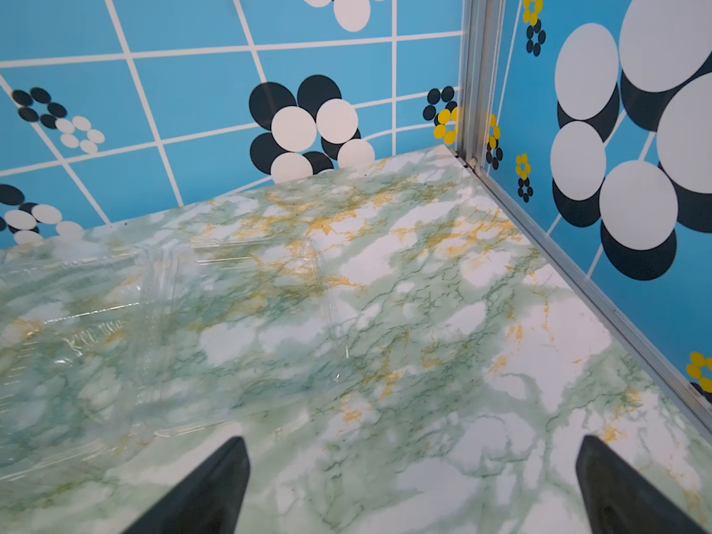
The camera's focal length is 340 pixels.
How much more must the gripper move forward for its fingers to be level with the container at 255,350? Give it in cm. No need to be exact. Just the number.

16

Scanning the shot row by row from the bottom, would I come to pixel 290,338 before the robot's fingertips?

no

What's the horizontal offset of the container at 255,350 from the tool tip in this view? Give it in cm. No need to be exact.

12 left

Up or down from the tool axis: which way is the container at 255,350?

down

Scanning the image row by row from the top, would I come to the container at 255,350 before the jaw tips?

yes

